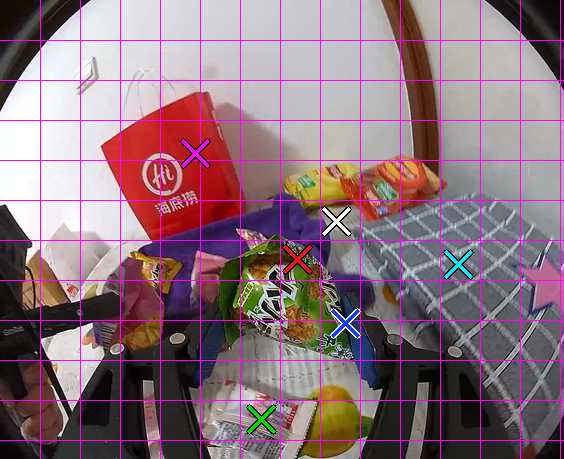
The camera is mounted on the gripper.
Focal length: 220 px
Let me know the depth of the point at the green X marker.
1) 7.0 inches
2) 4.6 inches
2
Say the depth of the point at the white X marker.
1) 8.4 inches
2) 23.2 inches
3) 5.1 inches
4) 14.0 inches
4
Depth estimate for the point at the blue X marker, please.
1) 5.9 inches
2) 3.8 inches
2
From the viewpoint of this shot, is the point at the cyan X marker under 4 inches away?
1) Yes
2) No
2
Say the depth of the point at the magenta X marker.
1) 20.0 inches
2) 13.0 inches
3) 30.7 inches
2
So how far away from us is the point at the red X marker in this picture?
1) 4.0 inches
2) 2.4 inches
1
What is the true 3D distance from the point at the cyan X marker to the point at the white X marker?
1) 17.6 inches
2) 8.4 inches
2
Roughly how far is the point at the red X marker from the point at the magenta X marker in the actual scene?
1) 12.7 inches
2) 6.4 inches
1
